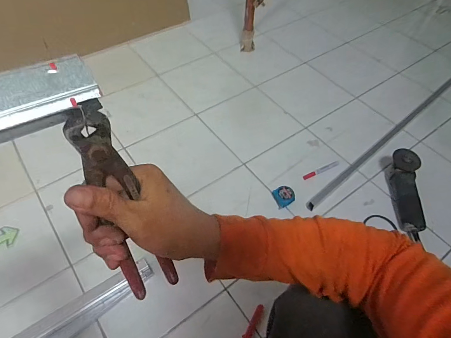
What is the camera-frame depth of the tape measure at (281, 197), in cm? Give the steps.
Edge pixels: (279, 186), (289, 205)
True span across the line of sight ≈ 6.6 cm
Apparent span = sqrt((289 - 279)^2 + (205 - 186)^2) = 21 px
Focal length ≈ 290 px
Depth = focal length * true span / apparent span = 290 * 6.6 / 21 = 91.1 cm
